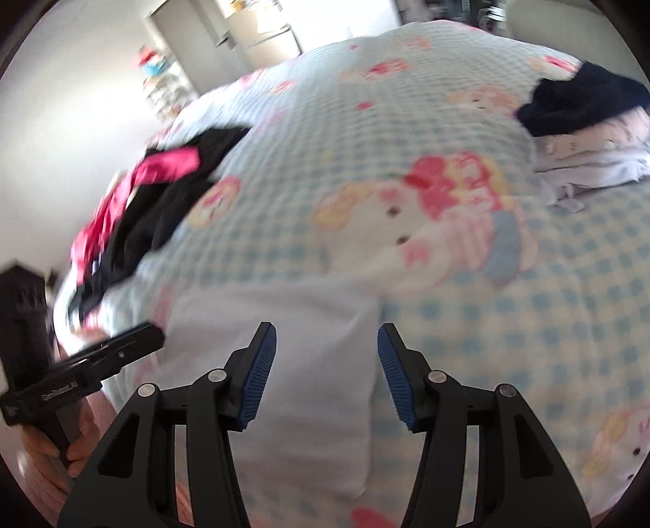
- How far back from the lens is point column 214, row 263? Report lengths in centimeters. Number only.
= 28.3
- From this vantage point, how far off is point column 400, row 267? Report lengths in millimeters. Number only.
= 202
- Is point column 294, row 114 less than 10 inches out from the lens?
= nope
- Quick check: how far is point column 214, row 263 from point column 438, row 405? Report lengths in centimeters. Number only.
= 28.0
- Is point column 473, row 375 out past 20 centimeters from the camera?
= nope
